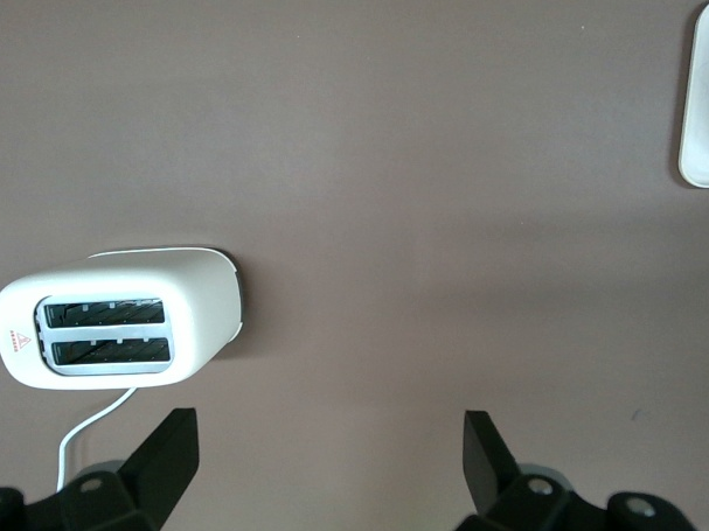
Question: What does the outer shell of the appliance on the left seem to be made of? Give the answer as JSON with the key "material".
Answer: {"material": "plastic"}

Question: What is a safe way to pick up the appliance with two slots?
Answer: Unplug it and grip its sides

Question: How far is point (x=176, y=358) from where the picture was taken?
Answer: approximately 0.463 metres

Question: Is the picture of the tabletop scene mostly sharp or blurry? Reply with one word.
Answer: Sharp

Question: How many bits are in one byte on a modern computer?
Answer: Eight bits

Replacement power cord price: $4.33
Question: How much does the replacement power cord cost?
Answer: The replacement power cord costs $4.33.

